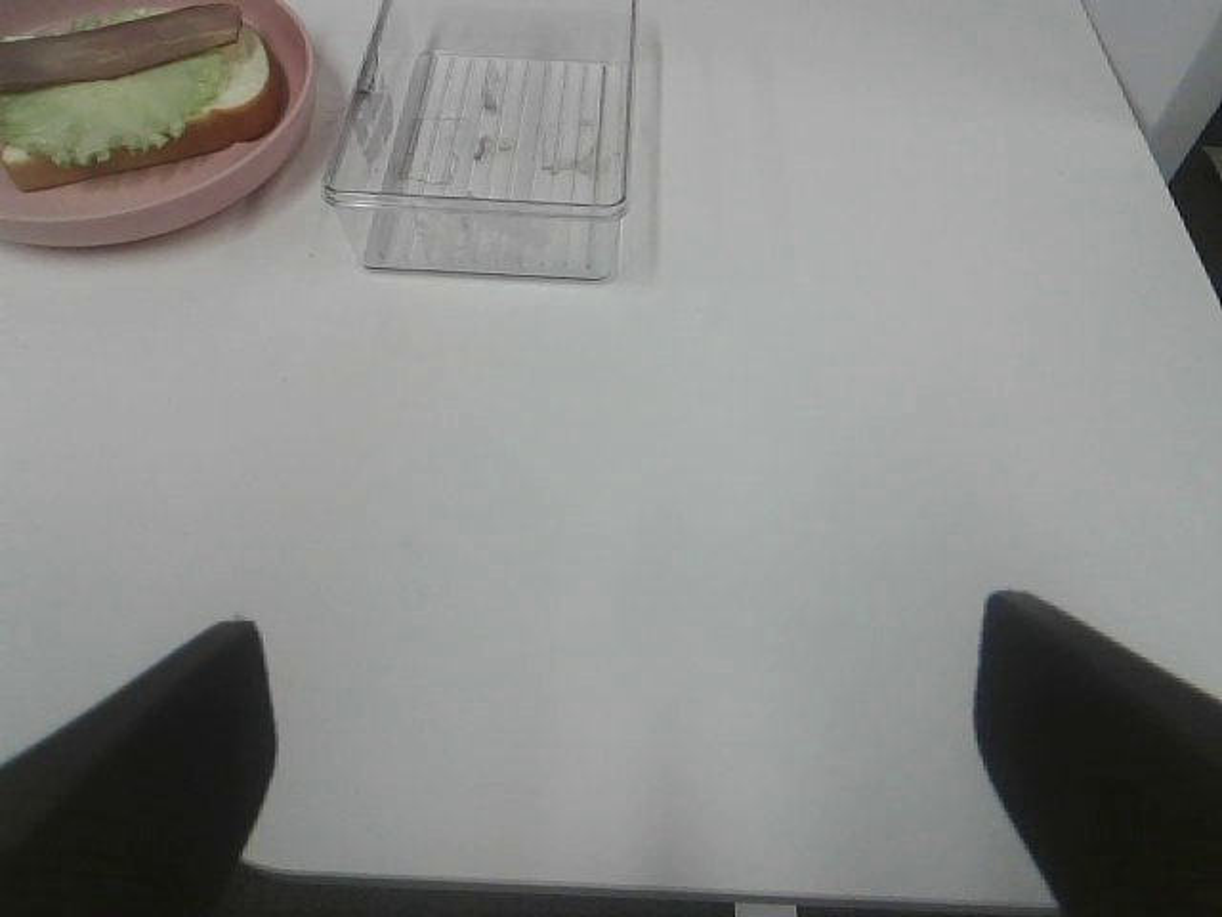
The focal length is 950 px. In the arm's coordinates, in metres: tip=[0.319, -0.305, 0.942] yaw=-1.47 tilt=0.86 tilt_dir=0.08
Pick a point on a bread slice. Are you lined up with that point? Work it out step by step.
Bread slice: at (243, 113)
Where the gripper would land if lowered straight down: (578, 840)
Offset right in the image ≈ -0.172 m
Offset up in the image ≈ 0.339 m
Image right, in the arm's axes = (cos(yaw), sin(yaw)) = (cos(-1.47), sin(-1.47)) = (0.101, -0.995)
Image up, in the arm's axes = (-sin(yaw), cos(yaw)) = (0.995, 0.101)
Move = offset right * image right + offset up * image up = -0.172 * (0.101, -0.995) + 0.339 * (0.995, 0.101) = (0.320, 0.205) m
Target = tip + move = (0.319, -0.305) + (0.320, 0.205) = (0.639, -0.100) m
Length of the move = sqrt(0.320^2 + 0.205^2) = 0.380 m
Lined up (within 0.02 m)? 0.380 >= 0.02, so no
